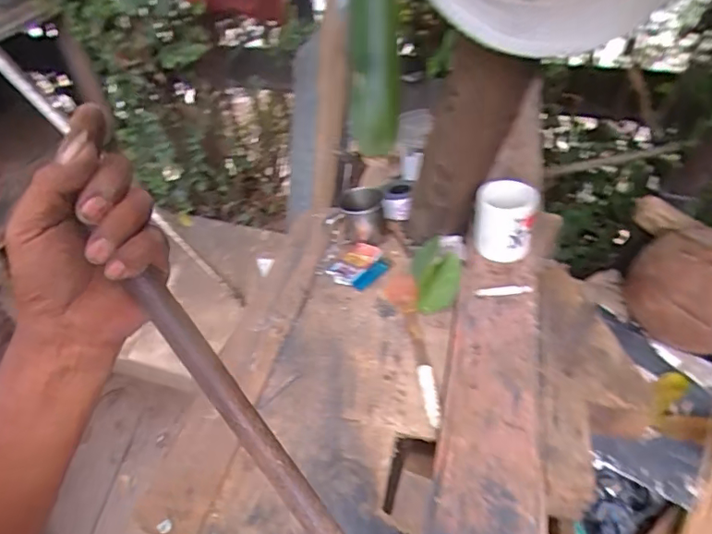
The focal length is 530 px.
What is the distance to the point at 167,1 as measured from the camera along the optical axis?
5.503ft

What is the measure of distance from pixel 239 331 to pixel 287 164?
4.943 ft

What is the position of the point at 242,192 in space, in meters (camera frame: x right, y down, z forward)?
(-0.436, -0.286, 2.028)

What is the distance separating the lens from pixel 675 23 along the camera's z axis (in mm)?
1248

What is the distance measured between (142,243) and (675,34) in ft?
4.727

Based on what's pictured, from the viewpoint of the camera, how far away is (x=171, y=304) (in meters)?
0.354

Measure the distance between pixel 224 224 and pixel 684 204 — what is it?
1.402 m

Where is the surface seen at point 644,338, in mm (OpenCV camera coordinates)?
(550, 137, 1002)

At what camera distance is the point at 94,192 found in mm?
318

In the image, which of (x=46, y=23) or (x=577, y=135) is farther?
(x=46, y=23)

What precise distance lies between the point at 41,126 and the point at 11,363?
4.719ft

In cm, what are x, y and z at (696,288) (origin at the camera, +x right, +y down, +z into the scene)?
(55.7, 3.5, 85.8)

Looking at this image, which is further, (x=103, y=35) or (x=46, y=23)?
(x=46, y=23)

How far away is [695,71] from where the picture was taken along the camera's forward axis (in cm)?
103.9

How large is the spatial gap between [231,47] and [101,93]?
1.607 feet

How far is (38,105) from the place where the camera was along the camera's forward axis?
1.297m

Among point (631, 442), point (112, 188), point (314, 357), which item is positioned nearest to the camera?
point (112, 188)

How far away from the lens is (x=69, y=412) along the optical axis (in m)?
0.339

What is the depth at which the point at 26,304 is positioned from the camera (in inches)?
12.47

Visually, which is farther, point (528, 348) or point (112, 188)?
point (528, 348)

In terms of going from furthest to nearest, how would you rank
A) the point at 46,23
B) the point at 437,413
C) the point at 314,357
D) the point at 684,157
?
the point at 46,23 > the point at 684,157 > the point at 314,357 > the point at 437,413

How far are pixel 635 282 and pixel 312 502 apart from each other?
0.805 m

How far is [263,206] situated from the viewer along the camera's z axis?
2032 millimetres
